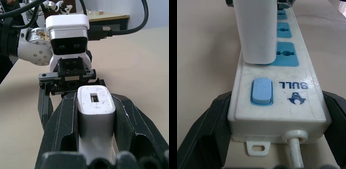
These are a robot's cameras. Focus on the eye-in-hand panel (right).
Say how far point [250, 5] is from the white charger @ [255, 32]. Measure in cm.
1.4 cm
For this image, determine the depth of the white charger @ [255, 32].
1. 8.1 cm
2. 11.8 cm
1
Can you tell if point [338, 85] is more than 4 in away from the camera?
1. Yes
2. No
1
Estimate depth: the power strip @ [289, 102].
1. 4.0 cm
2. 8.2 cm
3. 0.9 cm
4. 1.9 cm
2
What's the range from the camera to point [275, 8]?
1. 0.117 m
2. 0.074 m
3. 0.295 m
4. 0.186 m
2
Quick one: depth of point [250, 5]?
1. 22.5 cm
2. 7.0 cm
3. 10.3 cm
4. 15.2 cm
2
